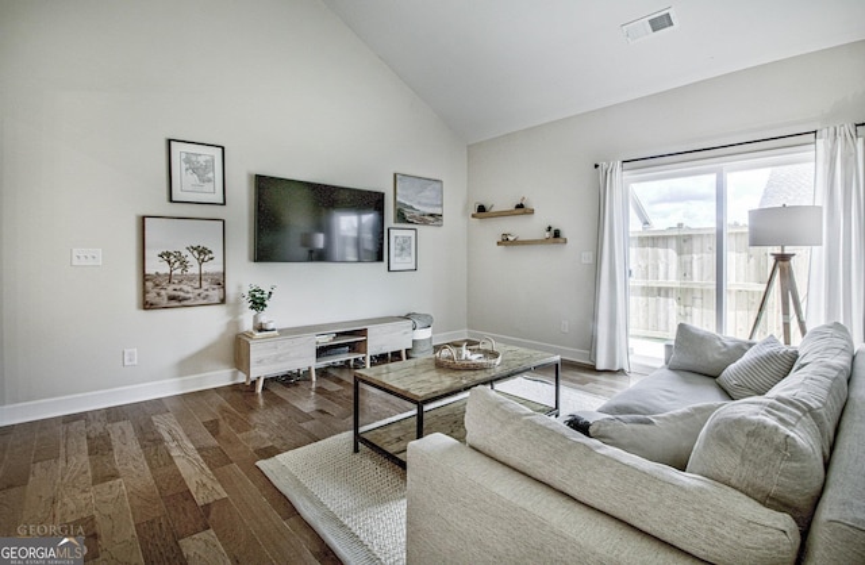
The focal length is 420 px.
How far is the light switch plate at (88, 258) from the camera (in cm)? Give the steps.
Opposite edges: (70, 257), (102, 257)
Physical span ≈ 23.5 cm
Span in the image = 102 − 70 = 32 px
Distance = focal length × physical span ÷ span in the image = 420 × 23.5 ÷ 32 = 308.4 cm
